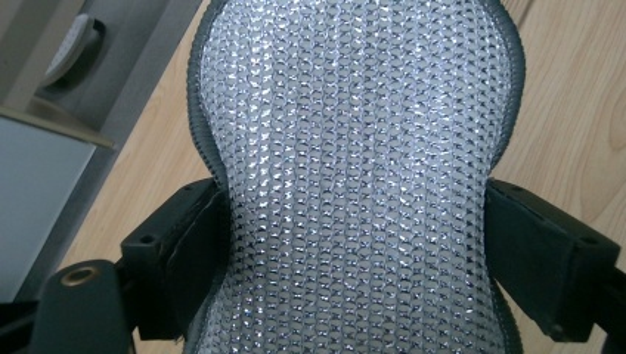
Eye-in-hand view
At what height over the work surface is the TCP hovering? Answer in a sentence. The fingertips are 6.6 inches off the work surface.
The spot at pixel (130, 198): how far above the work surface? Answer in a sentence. The spot at pixel (130, 198) is 0.0 inches above the work surface.
